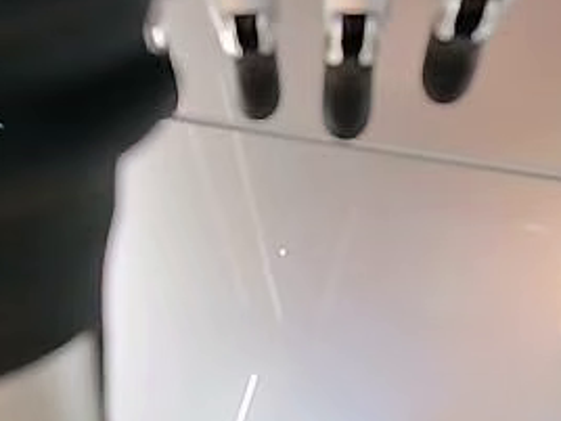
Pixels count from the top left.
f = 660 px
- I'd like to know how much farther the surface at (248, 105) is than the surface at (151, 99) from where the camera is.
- 12.1 cm.
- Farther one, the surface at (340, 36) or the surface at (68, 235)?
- The surface at (340, 36).
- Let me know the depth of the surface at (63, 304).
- 6.8 cm.
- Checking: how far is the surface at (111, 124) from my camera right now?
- 6.3 cm.
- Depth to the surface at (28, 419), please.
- 7.0 cm.
